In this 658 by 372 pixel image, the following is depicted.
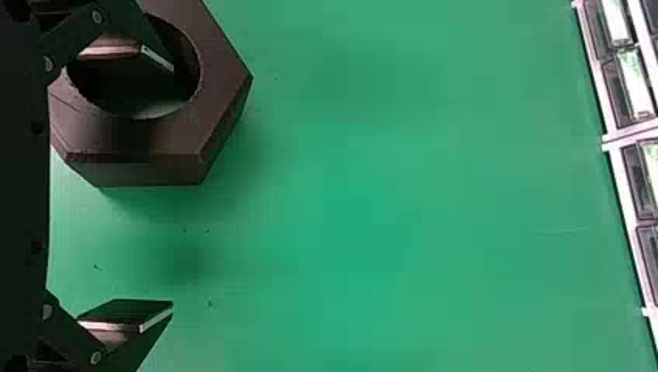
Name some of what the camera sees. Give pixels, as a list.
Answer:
- nut [155, 143]

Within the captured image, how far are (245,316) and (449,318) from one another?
5.65 inches

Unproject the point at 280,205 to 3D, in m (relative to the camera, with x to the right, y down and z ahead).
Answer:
(-0.034, 0.011, 0.229)

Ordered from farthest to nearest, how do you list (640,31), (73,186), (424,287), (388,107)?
(640,31) → (388,107) → (424,287) → (73,186)

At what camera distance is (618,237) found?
31.9 cm

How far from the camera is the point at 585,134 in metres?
0.34

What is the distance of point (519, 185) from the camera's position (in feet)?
0.95

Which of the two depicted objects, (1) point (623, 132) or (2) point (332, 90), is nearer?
(2) point (332, 90)

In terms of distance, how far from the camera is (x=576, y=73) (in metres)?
0.35

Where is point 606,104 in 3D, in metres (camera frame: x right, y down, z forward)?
(0.284, -0.087, 0.341)

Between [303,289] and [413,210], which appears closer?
[303,289]

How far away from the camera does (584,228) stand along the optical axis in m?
0.31

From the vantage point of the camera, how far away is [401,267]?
0.24 m

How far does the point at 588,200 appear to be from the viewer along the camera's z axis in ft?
1.04

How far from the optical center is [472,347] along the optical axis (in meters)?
0.24

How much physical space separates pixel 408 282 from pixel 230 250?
12.6 centimetres

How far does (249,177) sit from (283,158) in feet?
0.09

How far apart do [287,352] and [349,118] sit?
170 millimetres
